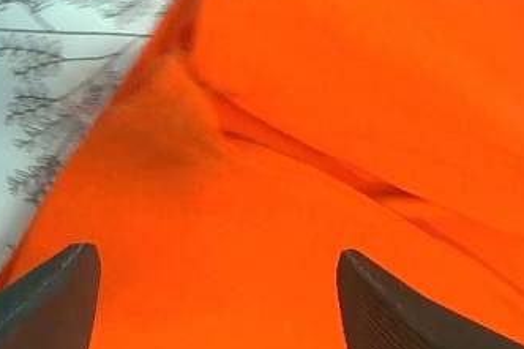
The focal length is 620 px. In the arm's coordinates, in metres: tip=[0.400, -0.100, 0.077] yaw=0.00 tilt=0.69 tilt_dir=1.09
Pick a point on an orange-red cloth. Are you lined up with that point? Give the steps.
Orange-red cloth: at (368, 78)
Spot straight below the gripper: (148, 192)
Offset right in the image ≈ 0.077 m
Offset up in the image ≈ 0.036 m
Image right, in the arm's axes = (cos(yaw), sin(yaw)) = (cos(0.00), sin(0.00)) = (1.000, 0.000)
Image up, in the arm's axes = (-sin(yaw), cos(yaw)) = (0.000, 1.000)
Move = offset right × image right + offset up × image up = 0.077 × (1.000, 0.000) + 0.036 × (0.000, 1.000) = (0.077, 0.036) m
Goal = tip + move = (0.400, -0.100) + (0.077, 0.036) = (0.477, -0.064) m
Length of the move = √(0.077² + 0.036²) = 0.085 m
Lined up (within 0.02 m)? 0.085 ≥ 0.02, so no
